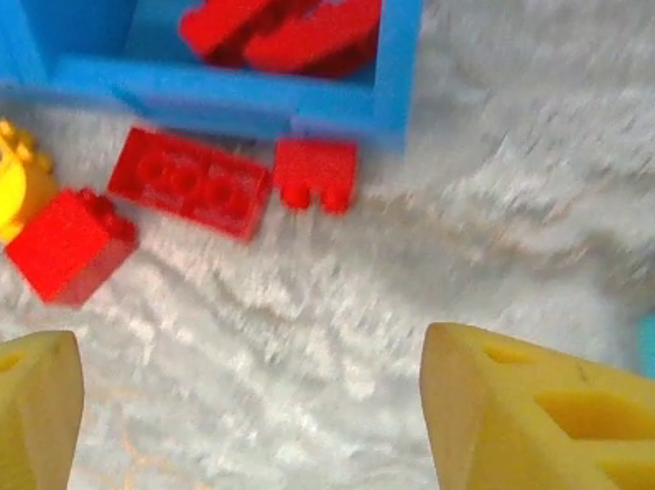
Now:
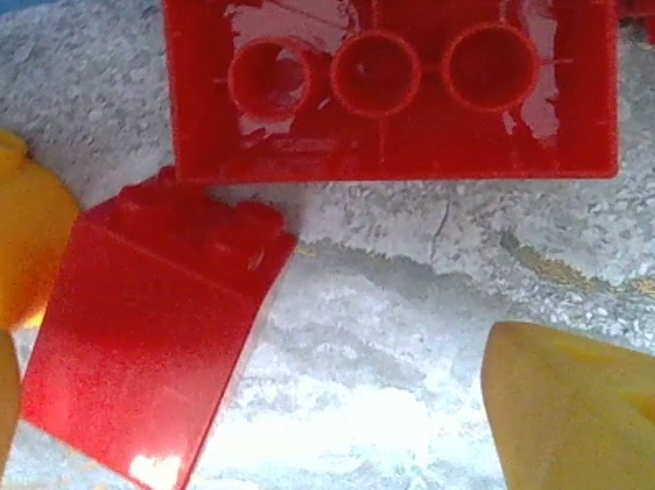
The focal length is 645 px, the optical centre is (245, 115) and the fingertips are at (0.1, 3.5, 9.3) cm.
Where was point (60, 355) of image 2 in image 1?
[33, 237]
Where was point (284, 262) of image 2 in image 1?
[130, 250]
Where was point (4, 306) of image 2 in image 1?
[20, 211]
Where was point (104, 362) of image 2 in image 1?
[48, 242]
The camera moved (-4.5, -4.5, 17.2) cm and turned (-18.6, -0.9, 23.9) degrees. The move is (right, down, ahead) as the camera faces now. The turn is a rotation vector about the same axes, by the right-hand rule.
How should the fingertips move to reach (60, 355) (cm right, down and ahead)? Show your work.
Same point in image 1: (33, 237)
Lens distortion: small
Without the rotation = (33, 237) rotated by (18.6, 0.9, -23.9) degrees = (73, 103)
Disparity in y = 103 - 355 = -252 px
Pixels from centre = 103 - 115 = -12 px
Depth = (focal length × move down - pixels from centre × move ahead) / disparity = (645 × (-4.5) - (-12) × 17.2) / (-252) = (-2902.5 - (-206.4)) / (-252) = -2696.1 / (-252) = 10.7 cm
Right of the camera = (x - centre x) × depth / focal length = (60 - 245) × 10.7 / 645 = -3.1 cm
Down from the camera = (y - centre y) × depth / focal length = (355 - 115) × 10.7 / 645 = 4.0 cm
From the fingertips = (right, down, depth) - fingertips = (-3.1, 4.0, 10.7) - (0.1, 3.5, 9.3) = (-3.2, 0.5, 1.4) cm
Is that point where the fingertips would close? maybe
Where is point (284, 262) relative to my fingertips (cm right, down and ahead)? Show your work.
Same point in image 1: (130, 250)
Lens distortion: small
Without the rotation = (130, 250) rotated by (18.6, 0.9, -23.9) degrees = (163, 76)
Disparity in y = 76 - 262 = -186 px
Pixels from centre = 76 - 115 = -39 px
Depth = (focal length × move down - pixels from centre × move ahead) / disparity = (645 × (-4.5) - (-39) × 17.2) / (-186) = (-2902.5 - (-670.8)) / (-186) = -2231.7 / (-186) = 12.0 cm
Right of the camera = (x - centre x) × depth / focal length = (284 - 245) × 12.0 / 645 = 0.7 cm
Down from the camera = (y - centre y) × depth / focal length = (262 - 115) × 12.0 / 645 = 2.7 cm
From the fingertips = (right, down, depth) - fingertips = (0.7, 2.7, 12.0) - (0.1, 3.5, 9.3) = (0.6, -0.8, 2.7) cm
Is that point where the fingertips would close? no
